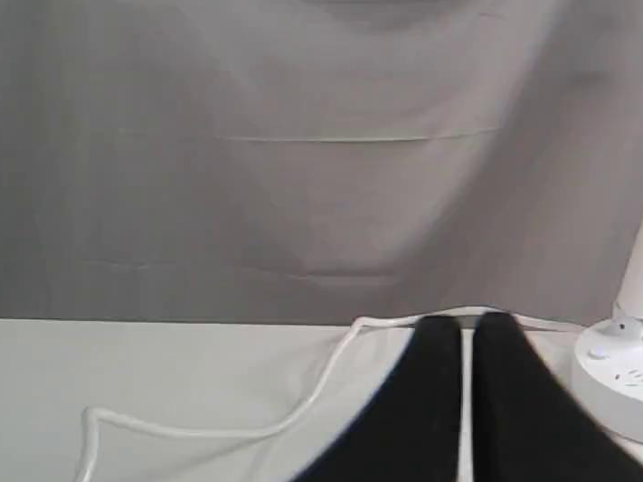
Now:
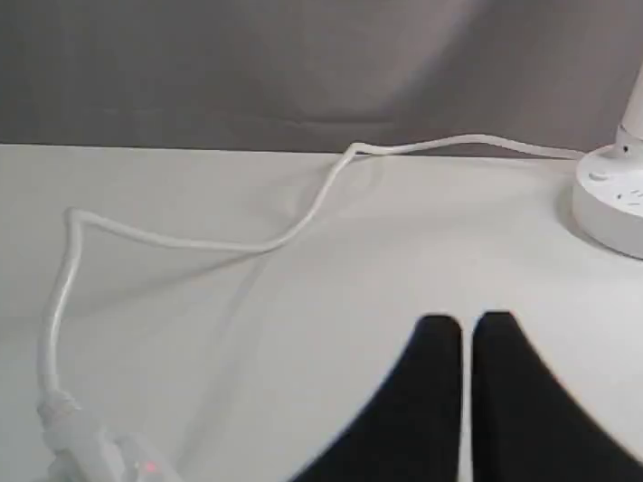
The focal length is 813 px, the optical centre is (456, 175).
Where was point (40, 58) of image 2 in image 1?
[52, 215]
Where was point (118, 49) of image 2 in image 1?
[130, 206]
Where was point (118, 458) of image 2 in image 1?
out of view
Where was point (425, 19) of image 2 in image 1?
[427, 176]
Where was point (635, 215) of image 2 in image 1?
[633, 398]
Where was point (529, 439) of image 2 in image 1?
on the gripper
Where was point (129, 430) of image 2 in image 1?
out of view
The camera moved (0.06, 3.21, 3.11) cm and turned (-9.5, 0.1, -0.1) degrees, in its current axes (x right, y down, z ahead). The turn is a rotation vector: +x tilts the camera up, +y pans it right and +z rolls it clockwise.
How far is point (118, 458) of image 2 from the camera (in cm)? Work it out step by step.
Match in image 1: out of view, so can't triangulate
Estimated depth ≈ 32.0 cm
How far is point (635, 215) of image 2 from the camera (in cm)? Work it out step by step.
Match in image 1: (633, 398)
Lens distortion: small
Corrected for the turn = (633, 398) rotated by (9.5, -0.1, 0.1) degrees = (626, 258)
Parallax in y = 258 - 215 = 43 px
Pixels from centre = 258 - 175 = 83 px
Depth = (focal length · move down - pixels from centre · move ahead) / parallax = (813 · 3.21 - 83 · 3.11) / 43 = (2609.73 - 258.13) / 43 = 2351.6 / 43 = 54.7 cm
